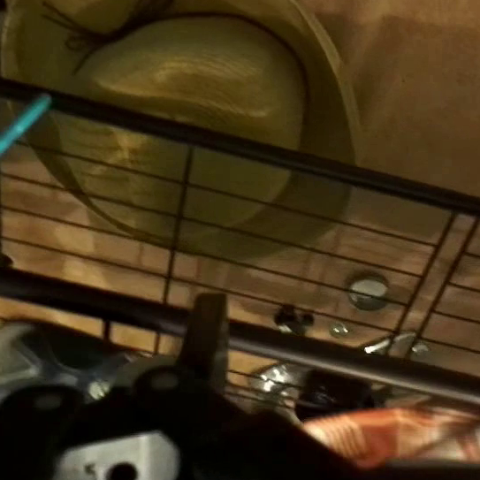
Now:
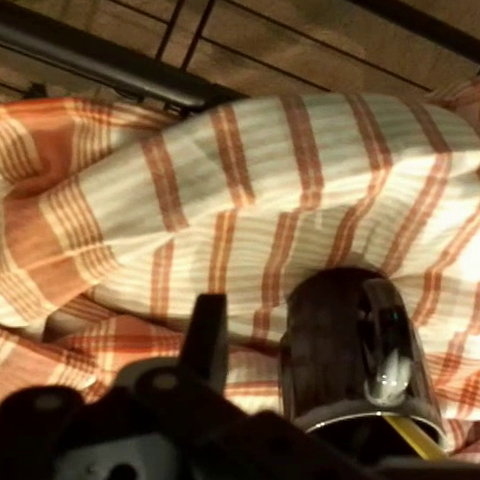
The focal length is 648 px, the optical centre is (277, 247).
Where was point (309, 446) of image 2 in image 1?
on the gripper
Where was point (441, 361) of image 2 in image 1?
out of view
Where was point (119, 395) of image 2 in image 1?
on the gripper
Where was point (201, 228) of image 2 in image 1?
out of view
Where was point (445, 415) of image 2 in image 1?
out of view
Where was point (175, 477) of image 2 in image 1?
on the gripper
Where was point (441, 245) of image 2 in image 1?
out of view
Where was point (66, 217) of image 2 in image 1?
out of view
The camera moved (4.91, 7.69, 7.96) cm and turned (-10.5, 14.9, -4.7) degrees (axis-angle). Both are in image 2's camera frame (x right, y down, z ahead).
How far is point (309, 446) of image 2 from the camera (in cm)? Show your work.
Same point in image 1: it moves with the camera, so can't triangulate
Estimated depth ≈ 9.0 cm
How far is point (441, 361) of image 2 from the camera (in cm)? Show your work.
Same point in image 1: out of view, so can't triangulate
Estimated depth ≈ 38.8 cm
